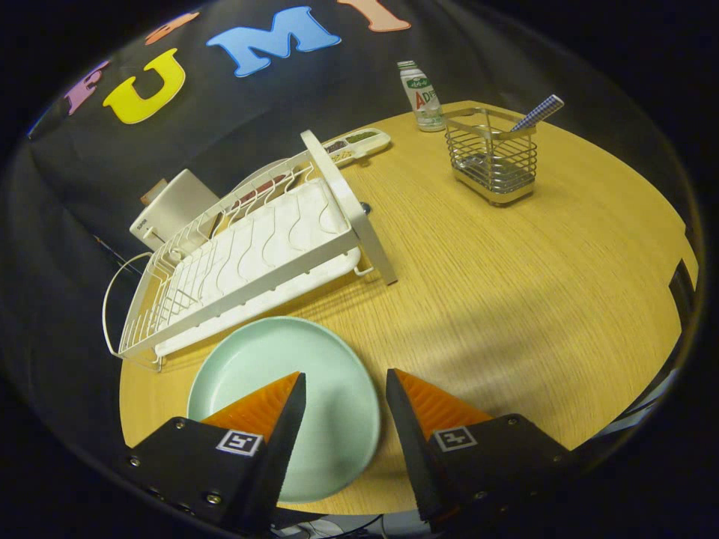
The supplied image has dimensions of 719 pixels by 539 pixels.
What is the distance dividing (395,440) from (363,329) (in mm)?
108

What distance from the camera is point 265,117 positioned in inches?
22.34

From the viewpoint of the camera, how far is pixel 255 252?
33.6 centimetres

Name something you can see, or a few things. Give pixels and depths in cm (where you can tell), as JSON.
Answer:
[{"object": "dish rack", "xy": [250, 254], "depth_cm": 34.0}, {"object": "wire basket", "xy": [493, 161]}, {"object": "spoon", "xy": [538, 112]}, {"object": "plate", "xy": [302, 359], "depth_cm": 19.5}, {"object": "table", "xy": [535, 299], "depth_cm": 15.7}, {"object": "small bottle", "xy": [422, 97]}]

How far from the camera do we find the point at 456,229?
0.240 meters

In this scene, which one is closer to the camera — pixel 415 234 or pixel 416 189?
pixel 415 234

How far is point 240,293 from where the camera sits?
0.186m

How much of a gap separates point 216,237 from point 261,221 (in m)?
0.115

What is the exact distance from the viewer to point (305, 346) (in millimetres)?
200

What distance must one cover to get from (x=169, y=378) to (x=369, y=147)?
0.586 m

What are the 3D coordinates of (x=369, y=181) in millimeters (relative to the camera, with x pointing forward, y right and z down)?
(368, 17, -161)

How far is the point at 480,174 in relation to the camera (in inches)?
9.62

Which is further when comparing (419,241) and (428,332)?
(419,241)

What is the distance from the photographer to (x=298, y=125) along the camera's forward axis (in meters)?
0.624

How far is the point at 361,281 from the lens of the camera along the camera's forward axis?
0.788 ft

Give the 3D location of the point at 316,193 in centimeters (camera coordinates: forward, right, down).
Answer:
(37.1, -6.7, -14.0)

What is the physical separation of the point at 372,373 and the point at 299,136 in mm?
779

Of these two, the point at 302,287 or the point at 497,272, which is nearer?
the point at 497,272
